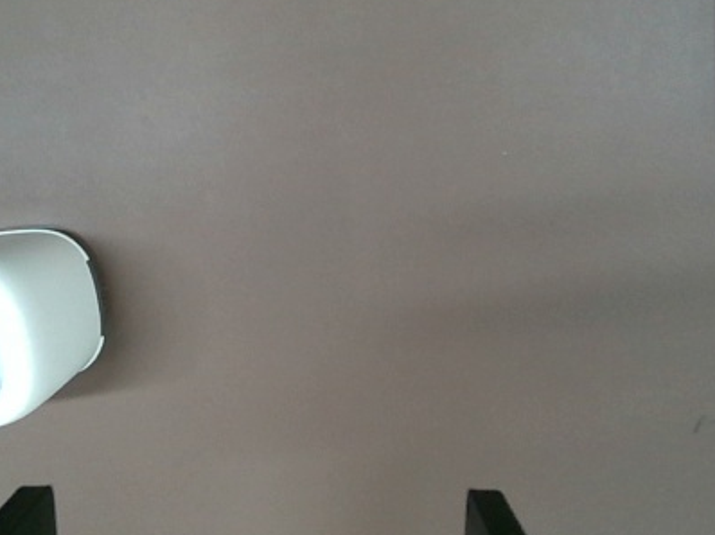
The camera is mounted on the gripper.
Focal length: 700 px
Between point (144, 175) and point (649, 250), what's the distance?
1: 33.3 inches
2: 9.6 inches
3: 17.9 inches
3
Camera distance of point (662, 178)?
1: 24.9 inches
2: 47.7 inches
1
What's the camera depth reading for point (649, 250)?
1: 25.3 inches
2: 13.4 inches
1
